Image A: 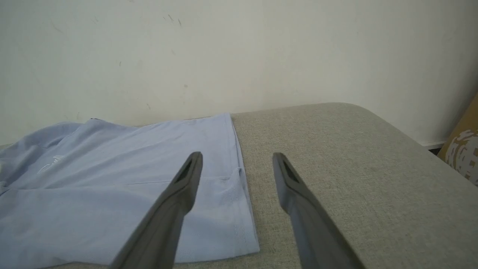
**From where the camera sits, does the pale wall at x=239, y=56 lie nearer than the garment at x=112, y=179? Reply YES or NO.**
NO

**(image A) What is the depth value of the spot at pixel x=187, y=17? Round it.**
around 42 cm

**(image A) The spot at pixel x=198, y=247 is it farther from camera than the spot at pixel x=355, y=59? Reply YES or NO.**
NO

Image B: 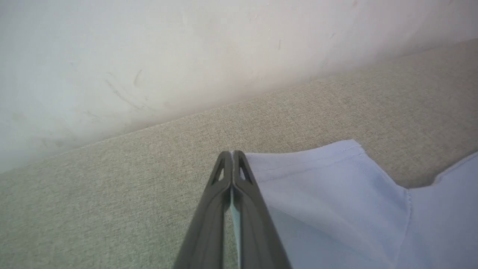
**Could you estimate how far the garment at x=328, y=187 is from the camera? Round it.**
around 17 cm

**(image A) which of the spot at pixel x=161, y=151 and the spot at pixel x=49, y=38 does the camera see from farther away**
the spot at pixel x=49, y=38

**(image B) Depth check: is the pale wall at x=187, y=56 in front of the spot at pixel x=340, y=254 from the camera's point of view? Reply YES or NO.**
NO

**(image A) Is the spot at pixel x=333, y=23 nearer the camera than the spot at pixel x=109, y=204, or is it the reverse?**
the spot at pixel x=109, y=204

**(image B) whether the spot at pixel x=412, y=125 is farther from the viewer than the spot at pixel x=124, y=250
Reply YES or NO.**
YES

